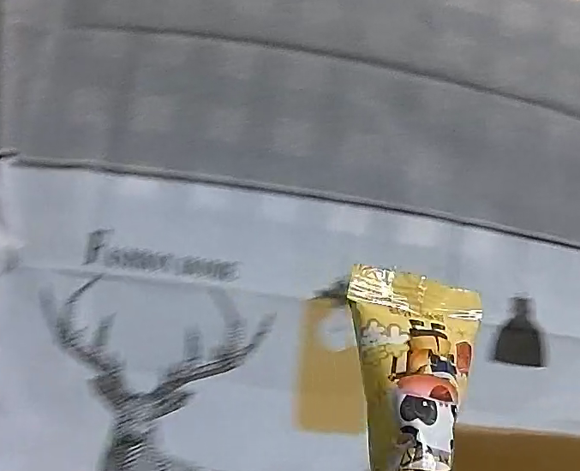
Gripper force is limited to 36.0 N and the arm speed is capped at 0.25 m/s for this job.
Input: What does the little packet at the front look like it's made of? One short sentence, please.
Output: It looks like it is made of shiny, thin plastic film.
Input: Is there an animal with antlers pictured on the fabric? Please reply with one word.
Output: Yes
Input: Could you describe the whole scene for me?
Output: A small yellow packet with cartoon printing stands out in front of a pale printed surface. The surface shows a dark antlered deer, some lettering, and yellow and dark shapes. Above it is a grey area with a faint checked pattern.
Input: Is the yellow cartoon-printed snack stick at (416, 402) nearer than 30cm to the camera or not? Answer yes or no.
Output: Yes
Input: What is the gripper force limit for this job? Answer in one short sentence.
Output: The gripper force limit is 36.0 N.
